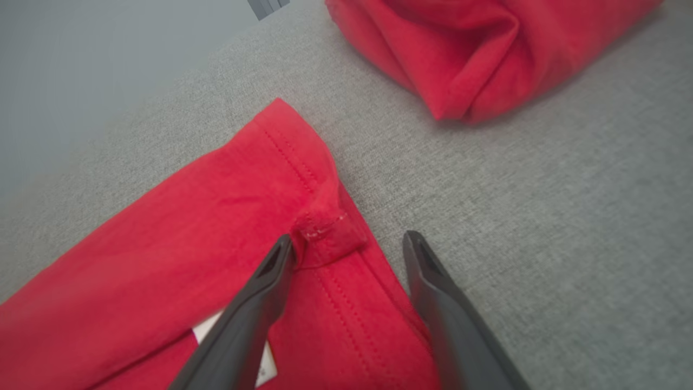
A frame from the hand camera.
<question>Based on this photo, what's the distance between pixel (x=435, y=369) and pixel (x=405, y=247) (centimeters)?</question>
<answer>About 3.8 cm.</answer>
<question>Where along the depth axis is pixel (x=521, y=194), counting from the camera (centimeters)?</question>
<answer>About 9.5 cm.</answer>
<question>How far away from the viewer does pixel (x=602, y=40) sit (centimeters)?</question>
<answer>About 9.9 cm.</answer>
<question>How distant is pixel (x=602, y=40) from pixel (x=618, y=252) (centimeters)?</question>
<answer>About 8.4 cm.</answer>
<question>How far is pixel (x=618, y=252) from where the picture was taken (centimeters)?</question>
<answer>About 8.0 cm.</answer>
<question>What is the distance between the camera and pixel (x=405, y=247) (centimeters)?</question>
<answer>About 9.5 cm.</answer>
